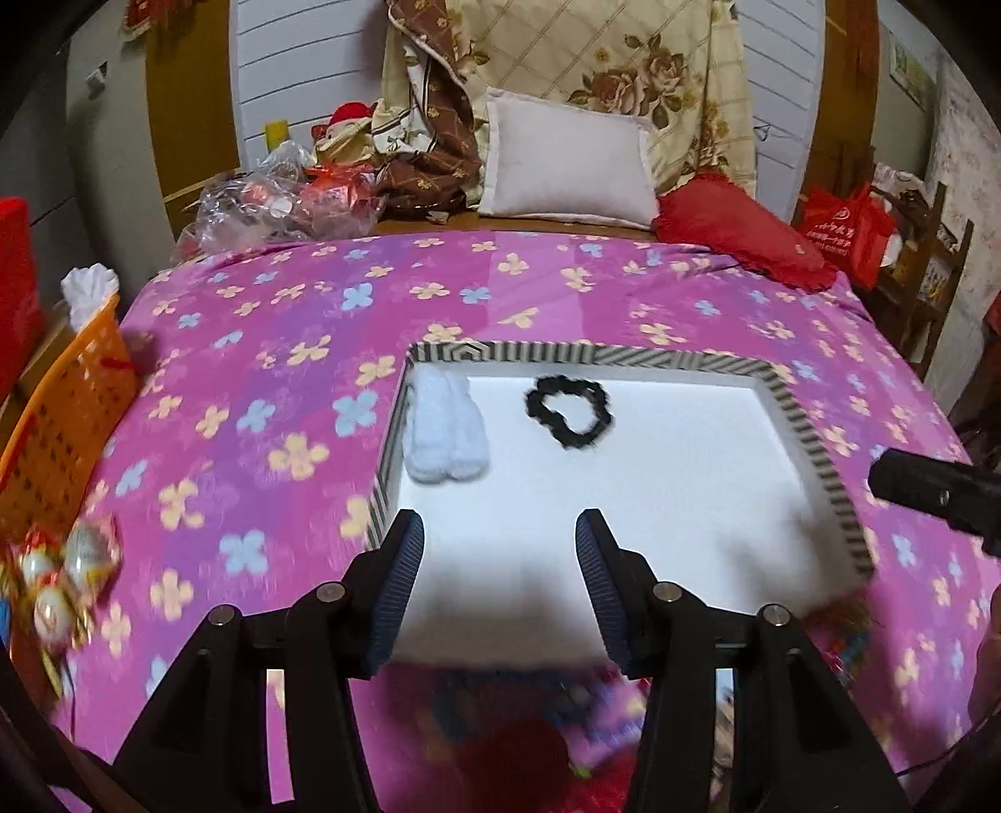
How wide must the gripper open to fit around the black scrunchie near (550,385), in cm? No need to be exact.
6 cm
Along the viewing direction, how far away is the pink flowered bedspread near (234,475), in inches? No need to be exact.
9 in
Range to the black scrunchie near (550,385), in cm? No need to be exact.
30 cm
